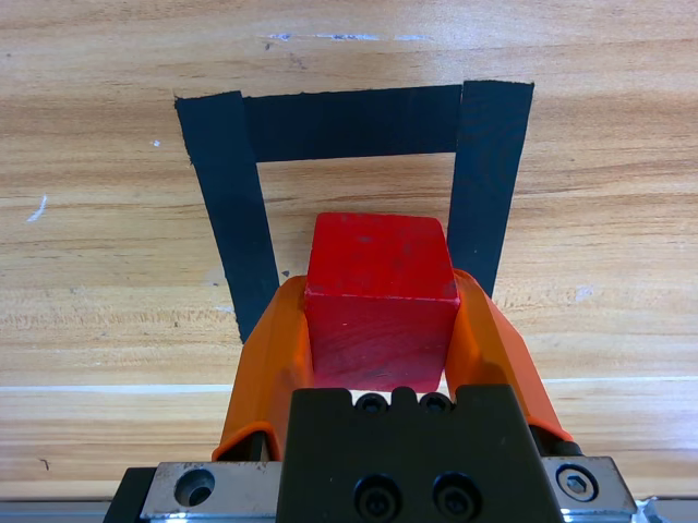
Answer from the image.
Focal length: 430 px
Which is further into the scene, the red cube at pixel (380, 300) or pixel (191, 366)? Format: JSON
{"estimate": "pixel (191, 366)"}
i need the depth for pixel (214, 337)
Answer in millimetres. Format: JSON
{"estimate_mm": 183}
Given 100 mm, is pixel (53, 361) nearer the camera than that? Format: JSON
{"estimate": false}
